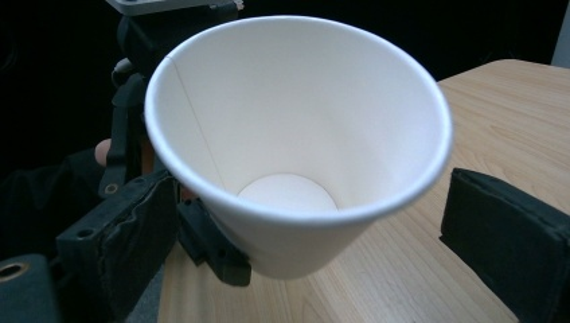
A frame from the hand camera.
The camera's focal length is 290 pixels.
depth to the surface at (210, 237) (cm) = 9.8
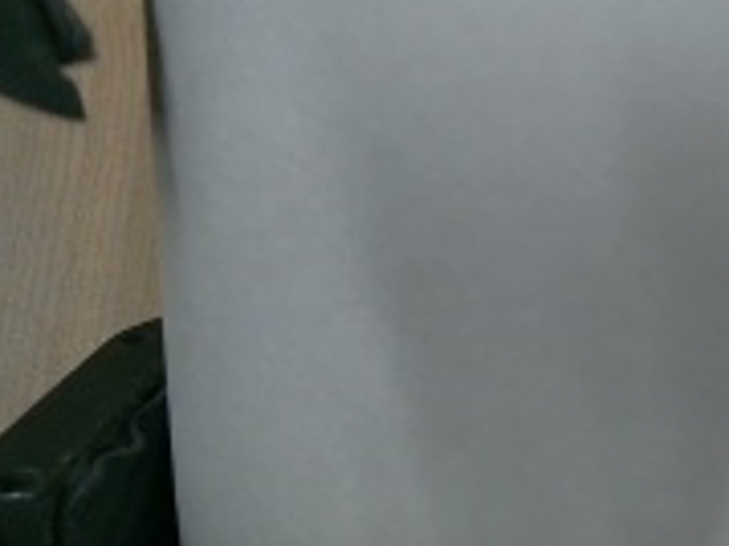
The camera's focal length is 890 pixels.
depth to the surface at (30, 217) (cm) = 16.6
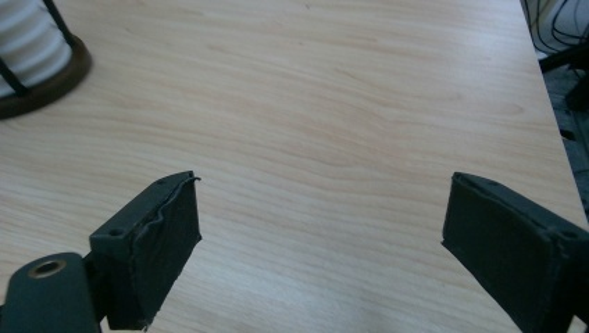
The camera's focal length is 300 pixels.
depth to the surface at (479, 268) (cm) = 8.1
